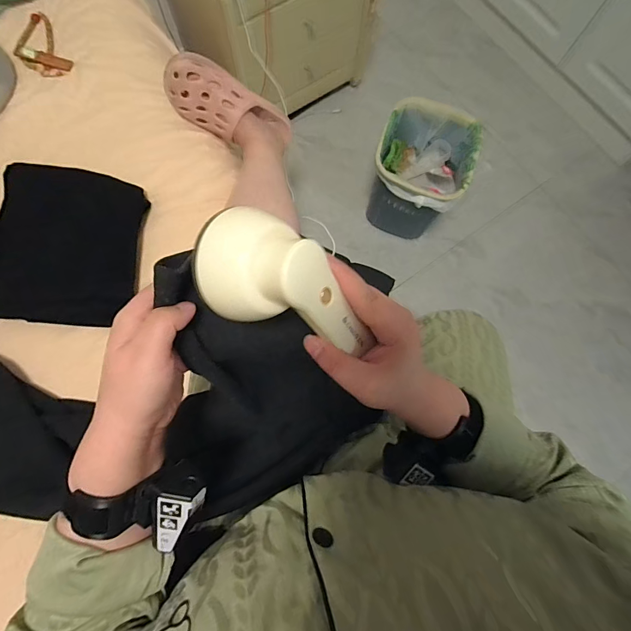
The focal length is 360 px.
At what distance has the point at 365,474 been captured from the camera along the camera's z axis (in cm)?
32.8

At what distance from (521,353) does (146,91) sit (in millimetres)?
1157

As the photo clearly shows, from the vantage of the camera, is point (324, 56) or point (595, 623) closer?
point (595, 623)

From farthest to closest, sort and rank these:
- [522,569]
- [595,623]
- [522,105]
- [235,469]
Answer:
[522,105] → [235,469] → [522,569] → [595,623]

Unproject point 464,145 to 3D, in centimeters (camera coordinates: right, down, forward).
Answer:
(40.4, -46.0, 98.1)

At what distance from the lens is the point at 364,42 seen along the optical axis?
46.43 inches

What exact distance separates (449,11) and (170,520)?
74.15 inches

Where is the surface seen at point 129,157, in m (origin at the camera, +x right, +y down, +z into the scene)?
(-0.354, -0.301, 0.688)

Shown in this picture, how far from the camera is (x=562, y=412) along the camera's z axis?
3.439ft

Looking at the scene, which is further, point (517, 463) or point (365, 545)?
point (517, 463)

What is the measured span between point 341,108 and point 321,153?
0.231 metres

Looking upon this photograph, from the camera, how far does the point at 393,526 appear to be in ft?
0.876

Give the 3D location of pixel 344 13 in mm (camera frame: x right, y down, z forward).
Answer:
(82, -852, 1021)

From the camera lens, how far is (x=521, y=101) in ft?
4.447

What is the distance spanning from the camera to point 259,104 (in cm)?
72.4

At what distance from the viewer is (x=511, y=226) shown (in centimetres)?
122.1

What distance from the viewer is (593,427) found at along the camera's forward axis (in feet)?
3.451

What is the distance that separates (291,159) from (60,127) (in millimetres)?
714

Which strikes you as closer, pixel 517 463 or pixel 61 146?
pixel 517 463

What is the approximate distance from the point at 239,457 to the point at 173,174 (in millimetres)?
548

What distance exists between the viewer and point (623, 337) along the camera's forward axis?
1.180m

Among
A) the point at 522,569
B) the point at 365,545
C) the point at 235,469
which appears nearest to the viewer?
the point at 522,569

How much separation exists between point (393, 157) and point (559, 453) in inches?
35.39
